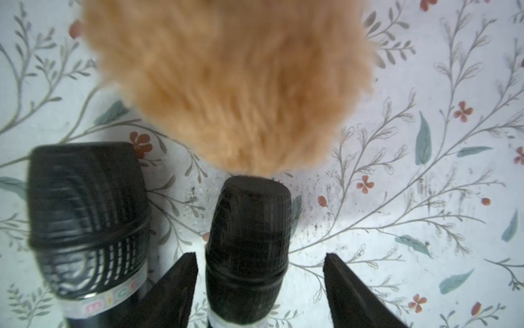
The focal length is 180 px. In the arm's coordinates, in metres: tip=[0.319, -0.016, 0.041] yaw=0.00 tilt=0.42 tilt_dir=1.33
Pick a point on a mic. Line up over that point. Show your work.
Mic: pixel (90, 217)
Spot straight below the gripper: (261, 265)
Offset right in the image ≈ -0.073 m
Offset up in the image ≈ 0.029 m
Image right, in the arm's axes = (cos(yaw), sin(yaw)) = (cos(0.00), sin(0.00)) = (1.000, 0.000)
Image up, in the arm's axes = (-sin(yaw), cos(yaw)) = (0.000, 1.000)
Move = offset right · image right + offset up · image up = -0.073 · (1.000, 0.000) + 0.029 · (0.000, 1.000) = (-0.073, 0.029) m
New position = tip + move = (0.319, -0.016) + (-0.073, 0.029) = (0.246, 0.013) m
Length of the move = √((-0.073)² + 0.029²) = 0.079 m
Already lined up (within 0.02 m)? 0.079 ≥ 0.02, so no
